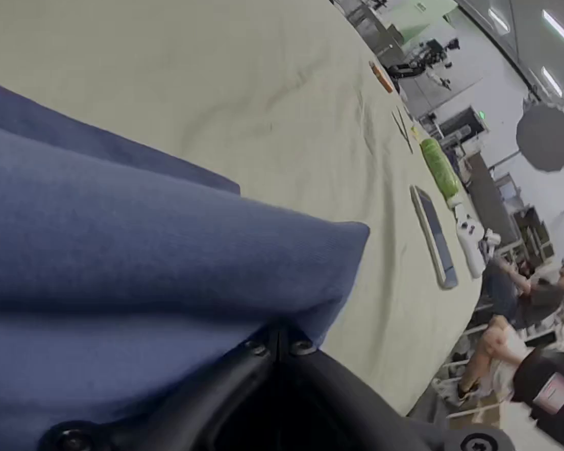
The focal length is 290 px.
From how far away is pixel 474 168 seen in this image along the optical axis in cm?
284.5

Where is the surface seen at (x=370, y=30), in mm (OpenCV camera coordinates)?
(1889, -4074, 4984)

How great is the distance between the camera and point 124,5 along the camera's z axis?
0.132 m

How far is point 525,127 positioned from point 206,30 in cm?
399.6

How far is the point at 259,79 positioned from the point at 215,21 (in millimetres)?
70

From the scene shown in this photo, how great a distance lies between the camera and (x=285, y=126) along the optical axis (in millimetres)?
210

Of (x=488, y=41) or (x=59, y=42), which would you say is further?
(x=488, y=41)

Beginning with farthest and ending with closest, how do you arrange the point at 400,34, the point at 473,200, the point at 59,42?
the point at 400,34
the point at 473,200
the point at 59,42

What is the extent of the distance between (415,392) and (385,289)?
0.338ft

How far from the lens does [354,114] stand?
0.351 metres

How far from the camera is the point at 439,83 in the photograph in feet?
12.275

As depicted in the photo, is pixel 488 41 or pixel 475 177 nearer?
pixel 475 177

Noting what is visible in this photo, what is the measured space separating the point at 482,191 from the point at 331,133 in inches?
132.11

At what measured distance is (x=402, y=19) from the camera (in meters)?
4.177

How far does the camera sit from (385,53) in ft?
14.449

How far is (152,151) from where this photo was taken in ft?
0.386

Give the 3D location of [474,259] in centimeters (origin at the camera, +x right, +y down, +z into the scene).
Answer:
(40.4, 8.0, 52.2)

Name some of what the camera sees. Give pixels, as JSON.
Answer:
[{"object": "blue shirt", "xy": [10, 260]}]
